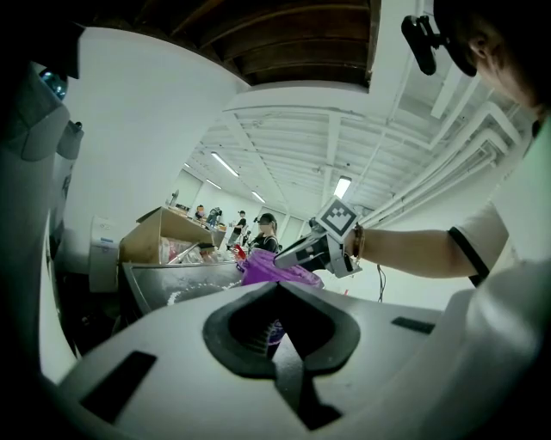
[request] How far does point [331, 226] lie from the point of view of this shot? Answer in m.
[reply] 0.22 meters
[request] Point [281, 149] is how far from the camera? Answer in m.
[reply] 2.34 meters
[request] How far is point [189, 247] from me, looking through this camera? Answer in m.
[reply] 0.77 meters
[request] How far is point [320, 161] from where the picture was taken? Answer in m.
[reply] 2.16 meters
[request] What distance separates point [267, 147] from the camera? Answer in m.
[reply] 2.45 meters
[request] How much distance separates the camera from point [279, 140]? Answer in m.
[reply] 2.12 meters
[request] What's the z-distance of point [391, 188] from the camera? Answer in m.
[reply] 1.87 meters
